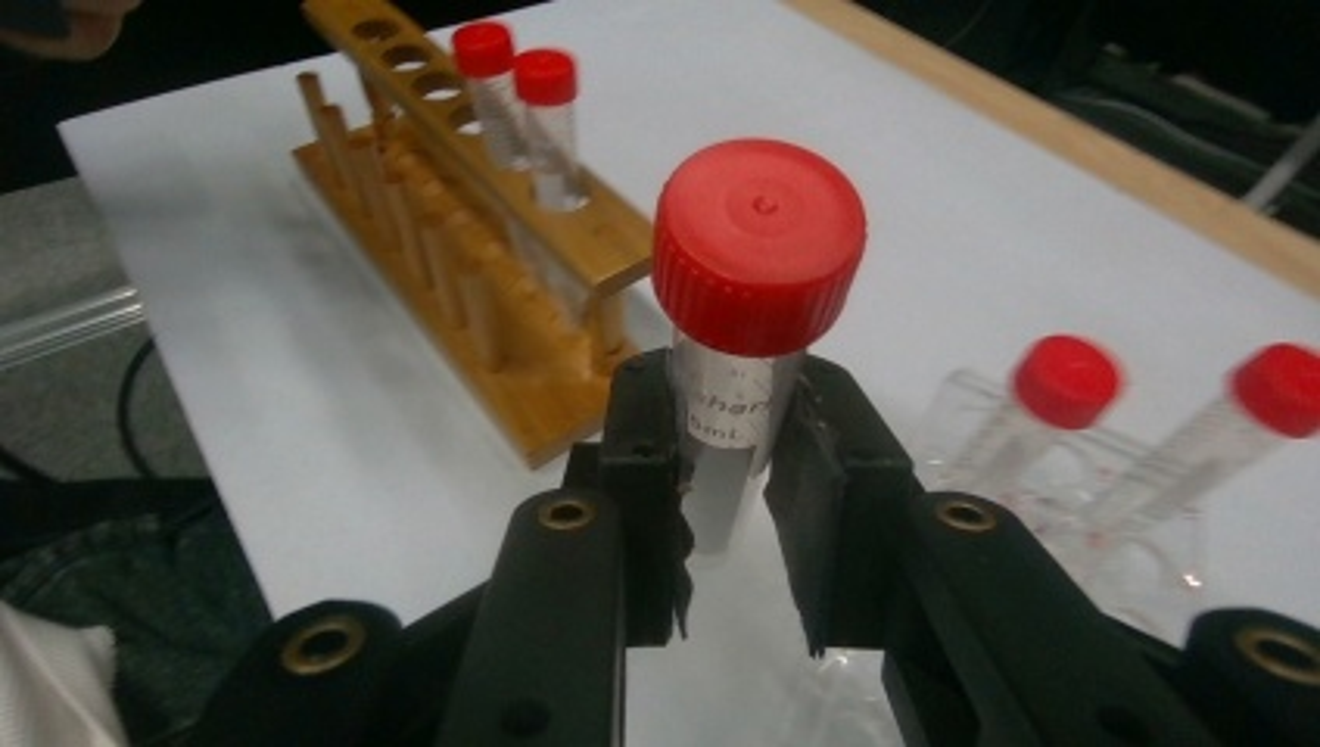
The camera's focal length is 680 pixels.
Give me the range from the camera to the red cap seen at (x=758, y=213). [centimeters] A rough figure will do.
Close to 5 cm.

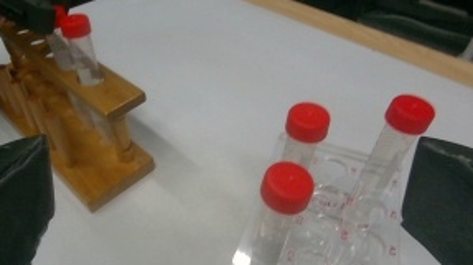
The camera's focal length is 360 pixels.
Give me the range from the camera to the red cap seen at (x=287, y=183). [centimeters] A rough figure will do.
Close to 15 cm.

